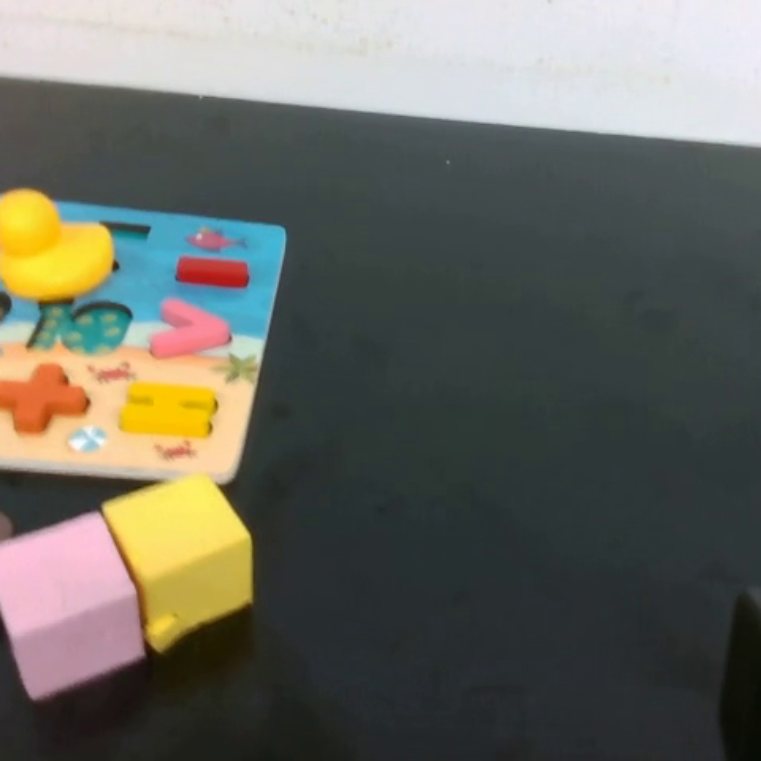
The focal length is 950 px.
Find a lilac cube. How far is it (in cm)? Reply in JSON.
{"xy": [61, 603], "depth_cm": 26.4}
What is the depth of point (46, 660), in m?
0.269
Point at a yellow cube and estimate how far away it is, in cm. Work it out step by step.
Position in the image: (184, 547)
Edges: (162, 483), (211, 622)
Span in the image = sqrt((211 - 162)^2 + (622 - 483)^2) = 147 px
Physical span: about 4.7 cm
Depth = focal length * physical span / span in the image = 950 * 4.7 / 147 = 30.4 cm
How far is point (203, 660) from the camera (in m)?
0.295
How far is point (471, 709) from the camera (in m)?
0.294
